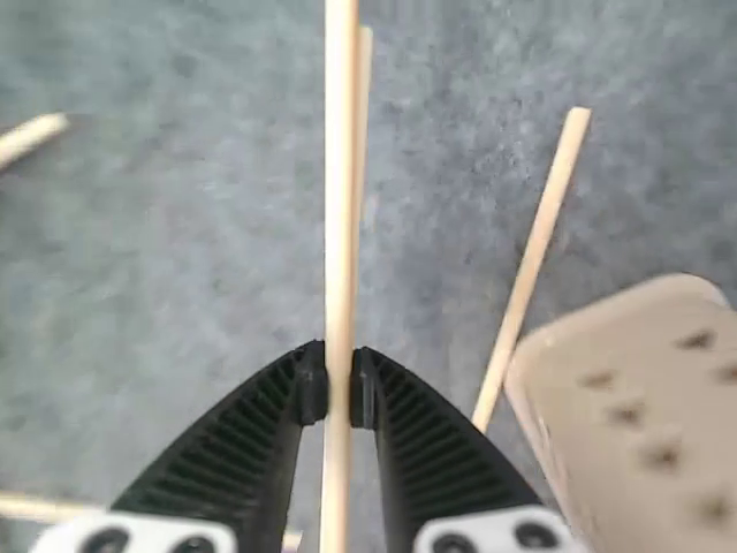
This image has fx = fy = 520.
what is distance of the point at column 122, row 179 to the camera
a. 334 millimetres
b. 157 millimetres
b
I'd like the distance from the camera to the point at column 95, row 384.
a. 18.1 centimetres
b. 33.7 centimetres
a
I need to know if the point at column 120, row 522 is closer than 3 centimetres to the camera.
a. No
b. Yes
a
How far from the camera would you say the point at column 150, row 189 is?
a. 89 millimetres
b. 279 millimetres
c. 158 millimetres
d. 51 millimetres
c
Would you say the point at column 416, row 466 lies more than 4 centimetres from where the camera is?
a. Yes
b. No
a
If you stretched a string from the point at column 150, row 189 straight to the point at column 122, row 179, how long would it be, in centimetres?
0.8 centimetres
